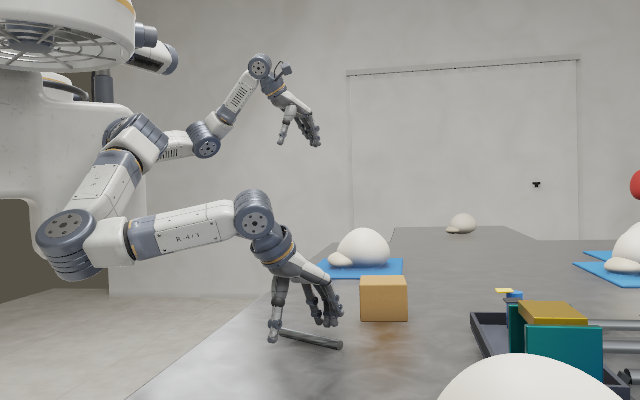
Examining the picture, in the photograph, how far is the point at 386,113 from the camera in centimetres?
473.0

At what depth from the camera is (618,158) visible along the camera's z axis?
4.432 m

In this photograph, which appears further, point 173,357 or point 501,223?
point 501,223

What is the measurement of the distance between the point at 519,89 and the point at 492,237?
87.20 inches

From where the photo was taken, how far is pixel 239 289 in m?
5.095

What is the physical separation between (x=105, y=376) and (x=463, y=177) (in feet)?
10.997

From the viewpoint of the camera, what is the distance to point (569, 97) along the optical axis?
14.572 feet

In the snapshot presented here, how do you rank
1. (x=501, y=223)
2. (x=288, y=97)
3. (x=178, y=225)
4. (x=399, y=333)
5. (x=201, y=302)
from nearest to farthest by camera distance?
(x=178, y=225)
(x=399, y=333)
(x=288, y=97)
(x=501, y=223)
(x=201, y=302)

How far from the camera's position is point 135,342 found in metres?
3.681

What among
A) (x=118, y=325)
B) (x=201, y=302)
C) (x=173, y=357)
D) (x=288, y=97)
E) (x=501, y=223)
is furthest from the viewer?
(x=201, y=302)

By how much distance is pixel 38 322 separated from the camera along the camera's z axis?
4351mm

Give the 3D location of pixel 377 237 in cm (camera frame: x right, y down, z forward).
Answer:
(17.5, 11.4, 151.1)

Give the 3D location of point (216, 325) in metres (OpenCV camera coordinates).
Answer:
(-0.852, 1.033, 4.078)

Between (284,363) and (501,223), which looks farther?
(501,223)

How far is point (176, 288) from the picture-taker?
5.218 meters

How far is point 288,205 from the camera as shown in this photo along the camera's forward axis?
4.978 m

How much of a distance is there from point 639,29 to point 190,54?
4.223 m

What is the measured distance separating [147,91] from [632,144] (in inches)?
185.43

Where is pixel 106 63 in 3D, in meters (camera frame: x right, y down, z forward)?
(-0.358, -0.229, 0.830)

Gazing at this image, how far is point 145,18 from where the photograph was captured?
5188 millimetres

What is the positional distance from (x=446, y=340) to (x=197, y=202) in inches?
180.45

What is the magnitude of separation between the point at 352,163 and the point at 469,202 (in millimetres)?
1158
